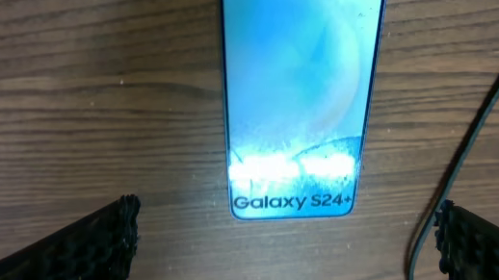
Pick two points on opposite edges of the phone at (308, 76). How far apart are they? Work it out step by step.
Real span: about 7.4 cm
Edge pixels: (223, 76), (373, 76)
Span in pixels = 373 - 223 = 150 px
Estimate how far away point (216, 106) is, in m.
0.165
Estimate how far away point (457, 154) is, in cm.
19.6
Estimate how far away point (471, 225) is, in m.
0.082
